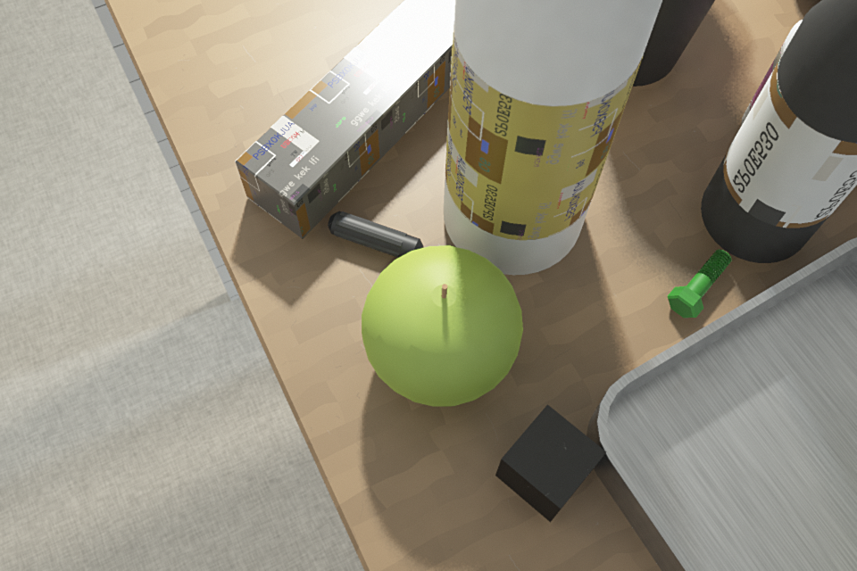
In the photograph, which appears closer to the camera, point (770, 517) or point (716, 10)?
point (770, 517)

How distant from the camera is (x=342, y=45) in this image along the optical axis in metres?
0.538

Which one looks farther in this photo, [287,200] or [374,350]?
[287,200]

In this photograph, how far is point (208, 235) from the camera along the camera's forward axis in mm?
1286

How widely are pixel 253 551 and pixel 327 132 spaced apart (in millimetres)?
999

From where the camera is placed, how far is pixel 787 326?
18.24 inches

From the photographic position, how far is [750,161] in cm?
42.6

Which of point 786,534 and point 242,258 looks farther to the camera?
point 242,258

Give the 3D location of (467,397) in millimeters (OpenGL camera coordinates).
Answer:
(18, -51, -410)

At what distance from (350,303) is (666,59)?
22.4 centimetres

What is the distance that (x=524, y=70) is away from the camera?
32.5 cm

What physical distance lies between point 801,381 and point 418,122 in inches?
9.72

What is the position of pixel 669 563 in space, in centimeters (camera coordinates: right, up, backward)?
(10.7, -12.3, -40.0)

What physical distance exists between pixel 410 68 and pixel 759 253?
20.9 cm

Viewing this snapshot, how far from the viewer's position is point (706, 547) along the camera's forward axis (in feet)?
1.369

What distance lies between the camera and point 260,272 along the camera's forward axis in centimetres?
47.6

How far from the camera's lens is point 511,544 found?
0.420m
